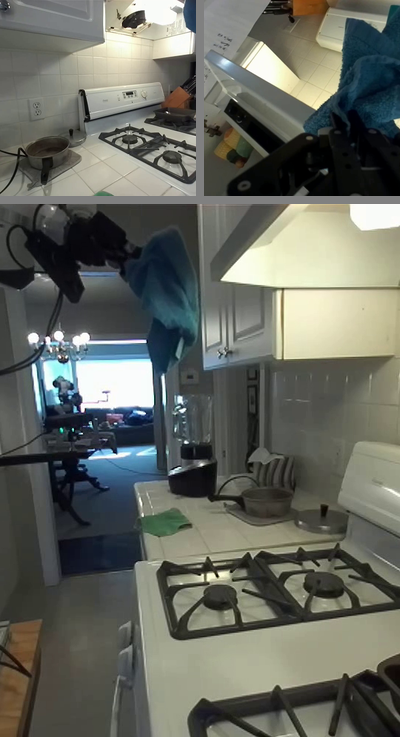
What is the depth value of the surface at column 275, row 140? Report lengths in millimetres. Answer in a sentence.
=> The distance from the camera to the surface at column 275, row 140 comes out to 538 mm.
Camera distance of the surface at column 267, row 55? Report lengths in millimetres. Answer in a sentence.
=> The distance from the camera to the surface at column 267, row 55 is 825 mm.
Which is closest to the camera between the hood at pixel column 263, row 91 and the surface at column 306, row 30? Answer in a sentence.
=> Weighing the hood at pixel column 263, row 91 against the surface at column 306, row 30 for camera distance, the nearer is the hood at pixel column 263, row 91.
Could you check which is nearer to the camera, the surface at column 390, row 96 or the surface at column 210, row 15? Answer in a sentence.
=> Of the two, the surface at column 390, row 96 and the surface at column 210, row 15, the one nearest the camera is the surface at column 390, row 96.
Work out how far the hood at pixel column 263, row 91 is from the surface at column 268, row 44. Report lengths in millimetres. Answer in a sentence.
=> Measured point to point, the hood at pixel column 263, row 91 and the surface at column 268, row 44 are 977 mm apart.
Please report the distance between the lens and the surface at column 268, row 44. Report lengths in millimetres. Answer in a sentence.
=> Relative to the camera, the surface at column 268, row 44 sits at a depth of 1324 mm.
